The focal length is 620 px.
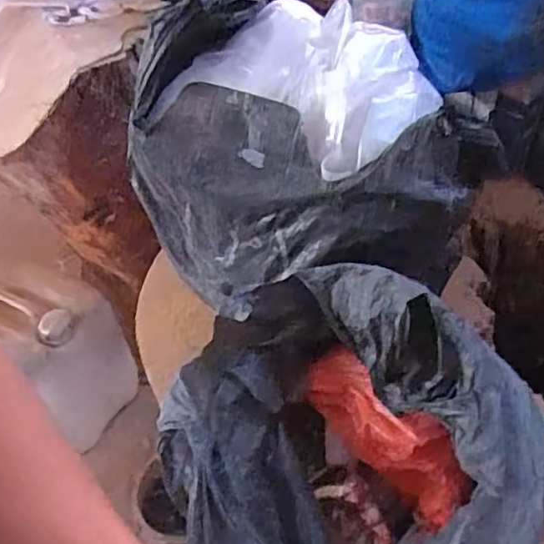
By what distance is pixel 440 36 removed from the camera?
2.502 feet

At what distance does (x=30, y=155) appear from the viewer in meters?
0.944

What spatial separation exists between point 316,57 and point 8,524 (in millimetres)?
469

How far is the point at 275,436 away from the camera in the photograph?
0.575m

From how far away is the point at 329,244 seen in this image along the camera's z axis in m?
0.583

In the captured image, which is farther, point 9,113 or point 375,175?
point 9,113

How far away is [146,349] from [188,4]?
0.396 meters

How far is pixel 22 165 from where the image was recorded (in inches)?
38.18

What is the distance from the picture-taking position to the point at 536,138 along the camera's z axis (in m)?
0.814

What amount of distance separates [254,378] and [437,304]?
0.638 ft

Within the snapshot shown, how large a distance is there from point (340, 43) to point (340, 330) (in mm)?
275

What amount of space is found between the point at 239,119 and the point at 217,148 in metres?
0.035

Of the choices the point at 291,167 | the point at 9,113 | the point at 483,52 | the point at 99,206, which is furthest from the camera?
the point at 99,206

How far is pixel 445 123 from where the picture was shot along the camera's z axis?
548 millimetres

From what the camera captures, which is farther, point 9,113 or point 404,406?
point 9,113

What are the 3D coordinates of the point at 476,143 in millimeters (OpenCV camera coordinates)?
(197, -124, 581)

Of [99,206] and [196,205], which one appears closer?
[196,205]

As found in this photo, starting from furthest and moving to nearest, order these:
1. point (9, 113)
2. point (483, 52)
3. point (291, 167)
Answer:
point (9, 113) > point (483, 52) > point (291, 167)

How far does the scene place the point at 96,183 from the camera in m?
1.072

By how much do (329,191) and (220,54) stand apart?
196 mm

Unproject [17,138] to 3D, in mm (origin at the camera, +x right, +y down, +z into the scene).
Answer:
(-386, -204, 938)

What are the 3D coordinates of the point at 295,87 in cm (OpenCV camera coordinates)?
(2.3, -18.0, 58.6)

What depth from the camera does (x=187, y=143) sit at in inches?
23.53
